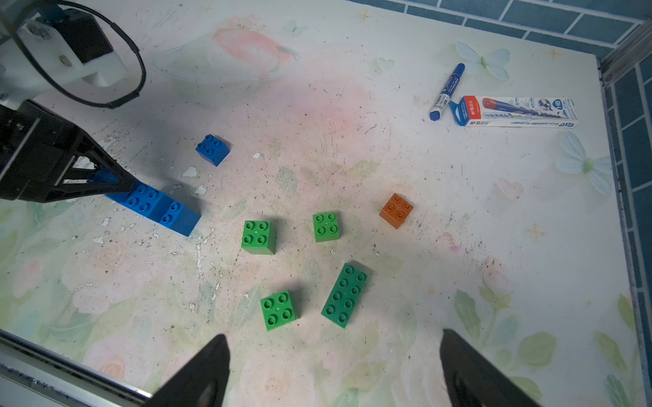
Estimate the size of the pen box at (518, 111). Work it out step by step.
Real size ~ 19.9 cm
Edges: (452, 110), (575, 112)
Apparent size = sqrt((575 - 452)**2 + (112 - 110)**2) = 123 px
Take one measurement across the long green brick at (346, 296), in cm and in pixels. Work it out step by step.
Real size ~ 3.1 cm
Edges: (332, 289), (357, 301)
Apparent size = sqrt((357 - 332)**2 + (301 - 289)**2) = 28 px
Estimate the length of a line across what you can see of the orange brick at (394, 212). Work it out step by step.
Real size ~ 3.5 cm
Edges: (388, 222), (404, 200)
Apparent size = sqrt((404 - 388)**2 + (222 - 200)**2) = 27 px
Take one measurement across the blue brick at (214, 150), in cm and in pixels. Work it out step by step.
Real size ~ 3.7 cm
Edges: (203, 141), (223, 158)
Apparent size = sqrt((223 - 203)**2 + (158 - 141)**2) = 26 px
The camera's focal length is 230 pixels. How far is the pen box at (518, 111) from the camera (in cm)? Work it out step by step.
Distance = focal length * real size / apparent size = 230 * 19.9 / 123 = 37.2 cm
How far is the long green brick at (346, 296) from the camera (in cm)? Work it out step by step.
Distance = focal length * real size / apparent size = 230 * 3.1 / 28 = 25.5 cm
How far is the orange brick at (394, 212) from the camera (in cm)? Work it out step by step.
Distance = focal length * real size / apparent size = 230 * 3.5 / 27 = 29.8 cm
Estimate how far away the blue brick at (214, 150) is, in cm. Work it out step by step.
Distance = focal length * real size / apparent size = 230 * 3.7 / 26 = 32.7 cm
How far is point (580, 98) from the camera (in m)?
0.400
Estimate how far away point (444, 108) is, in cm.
36.9
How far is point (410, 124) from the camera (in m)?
0.378
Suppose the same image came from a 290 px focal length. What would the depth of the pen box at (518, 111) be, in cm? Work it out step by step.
Distance = focal length * real size / apparent size = 290 * 19.9 / 123 = 46.9 cm
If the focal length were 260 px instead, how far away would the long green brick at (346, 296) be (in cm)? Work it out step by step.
Distance = focal length * real size / apparent size = 260 * 3.1 / 28 = 28.8 cm
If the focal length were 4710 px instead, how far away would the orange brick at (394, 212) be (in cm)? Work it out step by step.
Distance = focal length * real size / apparent size = 4710 * 3.5 / 27 = 610.6 cm
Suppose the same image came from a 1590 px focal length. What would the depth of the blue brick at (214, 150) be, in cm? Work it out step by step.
Distance = focal length * real size / apparent size = 1590 * 3.7 / 26 = 226.3 cm
